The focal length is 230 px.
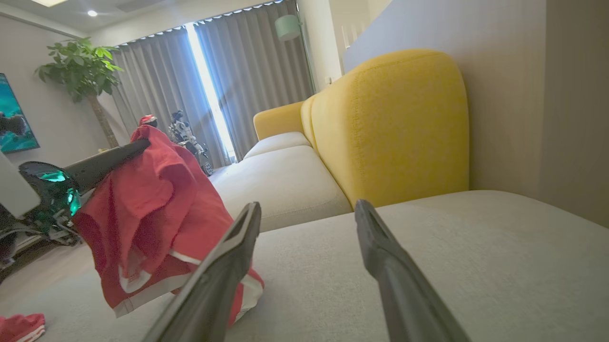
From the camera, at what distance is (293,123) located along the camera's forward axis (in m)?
2.873

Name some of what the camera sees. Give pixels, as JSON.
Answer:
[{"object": "grey seat cushion", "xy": [428, 266]}, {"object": "garment", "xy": [152, 214]}]

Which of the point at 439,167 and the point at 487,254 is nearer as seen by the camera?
the point at 487,254

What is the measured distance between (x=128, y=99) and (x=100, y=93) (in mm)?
710

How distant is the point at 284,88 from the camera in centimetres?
360.8

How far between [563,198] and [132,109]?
4574 mm

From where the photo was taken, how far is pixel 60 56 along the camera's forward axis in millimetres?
2430

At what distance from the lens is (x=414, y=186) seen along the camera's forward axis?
60.8 cm

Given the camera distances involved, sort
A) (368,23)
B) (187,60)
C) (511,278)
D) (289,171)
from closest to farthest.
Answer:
(511,278) < (289,171) < (368,23) < (187,60)

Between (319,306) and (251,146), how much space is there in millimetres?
3766

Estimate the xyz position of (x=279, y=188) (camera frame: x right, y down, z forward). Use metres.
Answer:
(-0.086, -0.005, 0.800)

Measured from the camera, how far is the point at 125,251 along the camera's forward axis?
0.766ft

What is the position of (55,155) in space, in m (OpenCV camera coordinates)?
(-2.635, -0.368, 2.367)

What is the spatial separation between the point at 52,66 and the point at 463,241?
3857 millimetres

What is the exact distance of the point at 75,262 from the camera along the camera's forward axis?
1519 mm

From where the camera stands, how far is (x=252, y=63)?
3480mm

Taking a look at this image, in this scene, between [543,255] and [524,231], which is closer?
[543,255]

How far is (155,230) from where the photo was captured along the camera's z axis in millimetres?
246
